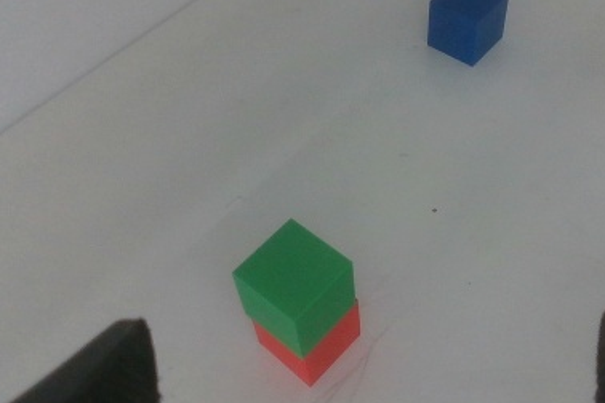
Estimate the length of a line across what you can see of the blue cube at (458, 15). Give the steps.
Real span ≈ 7.3 cm
Opposite edges: (429, 2), (501, 34)
Span in pixels = sqrt((501 - 429)^2 + (34 - 2)^2) = 79 px
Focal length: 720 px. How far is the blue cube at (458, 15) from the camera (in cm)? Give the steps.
Distance = focal length * real span / span in pixels = 720 * 7.3 / 79 = 66.5 cm
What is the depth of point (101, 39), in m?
0.65
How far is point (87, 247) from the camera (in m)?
0.58
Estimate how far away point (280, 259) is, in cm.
42.3
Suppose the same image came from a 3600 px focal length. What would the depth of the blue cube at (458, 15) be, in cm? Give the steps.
Distance = focal length * real span / span in pixels = 3600 * 7.3 / 79 = 332.7 cm
